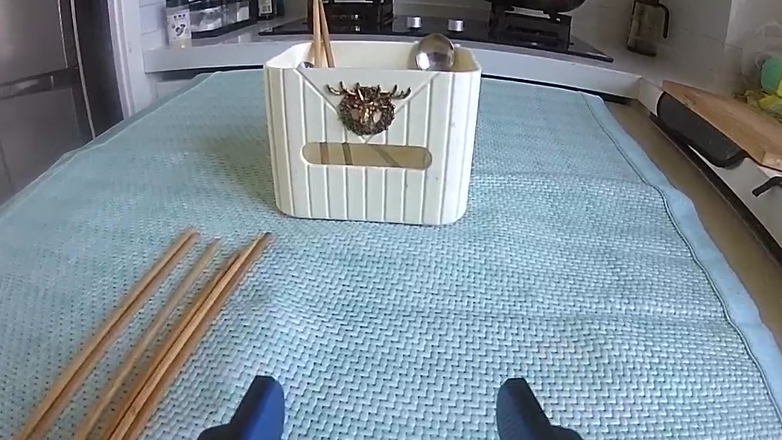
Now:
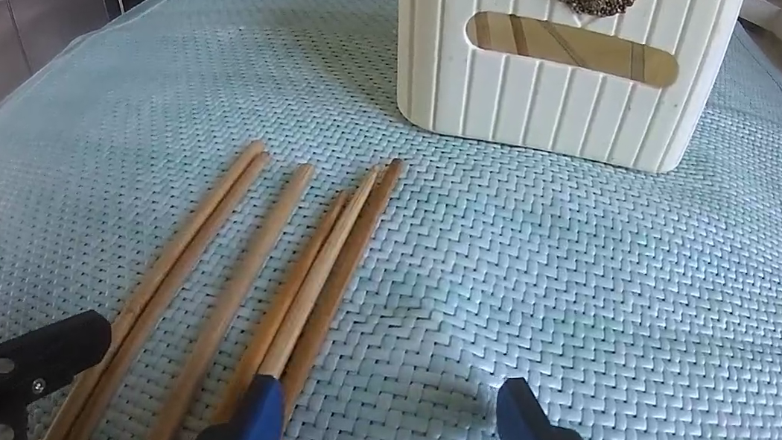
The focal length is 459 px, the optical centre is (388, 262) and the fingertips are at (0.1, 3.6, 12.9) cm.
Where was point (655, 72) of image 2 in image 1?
[417, 161]
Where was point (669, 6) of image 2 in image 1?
[415, 119]
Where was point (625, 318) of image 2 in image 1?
[389, 302]
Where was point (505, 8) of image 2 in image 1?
[321, 139]
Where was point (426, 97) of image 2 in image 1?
[287, 196]
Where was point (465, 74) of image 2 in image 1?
[306, 180]
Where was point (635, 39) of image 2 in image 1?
[399, 143]
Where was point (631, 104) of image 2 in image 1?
[407, 182]
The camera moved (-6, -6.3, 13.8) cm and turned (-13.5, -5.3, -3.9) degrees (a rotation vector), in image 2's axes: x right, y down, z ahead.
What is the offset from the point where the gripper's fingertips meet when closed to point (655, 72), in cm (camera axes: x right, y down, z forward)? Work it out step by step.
Same point in image 1: (417, 161)
Lens distortion: too large to triangulate
Depth by eye ≈ 16.5 cm
Right of the camera ≈ 11.8 cm
Down from the camera ≈ -8.4 cm
From the fingertips = (right, down, depth) - fingertips = (11.8, -8.4, 16.5) - (0.1, 3.6, 12.9) = (11.7, -12.0, 3.6) cm
Is that point where the fingertips would close? no
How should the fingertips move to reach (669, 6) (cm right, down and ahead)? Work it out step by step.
Same point in image 1: (415, 119)
Lens distortion: too large to triangulate
Depth by eye ≈ 14.0 cm
Right of the camera ≈ 11.5 cm
Down from the camera ≈ -10.5 cm
From the fingertips = (right, down, depth) - fingertips = (11.5, -10.5, 14.0) - (0.1, 3.6, 12.9) = (11.4, -14.1, 1.1) cm
Is that point where the fingertips would close? no
